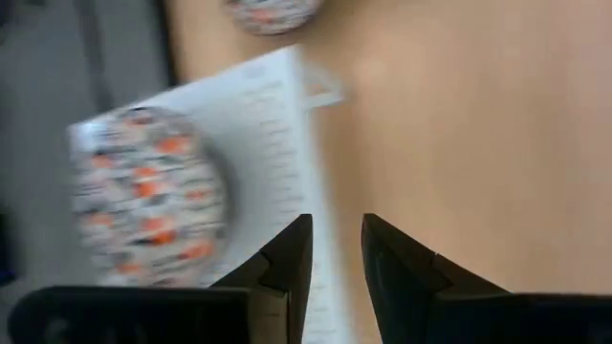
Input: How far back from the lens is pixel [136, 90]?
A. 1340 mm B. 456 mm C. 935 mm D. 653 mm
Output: B.
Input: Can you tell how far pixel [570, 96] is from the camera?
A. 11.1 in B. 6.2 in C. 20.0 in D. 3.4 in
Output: A.
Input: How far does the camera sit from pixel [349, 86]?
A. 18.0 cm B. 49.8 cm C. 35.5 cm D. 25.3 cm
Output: C.
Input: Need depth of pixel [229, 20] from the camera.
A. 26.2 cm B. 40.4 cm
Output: B.
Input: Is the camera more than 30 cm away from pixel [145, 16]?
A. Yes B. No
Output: A.
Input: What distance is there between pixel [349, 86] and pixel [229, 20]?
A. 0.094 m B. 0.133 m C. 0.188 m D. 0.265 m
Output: C.
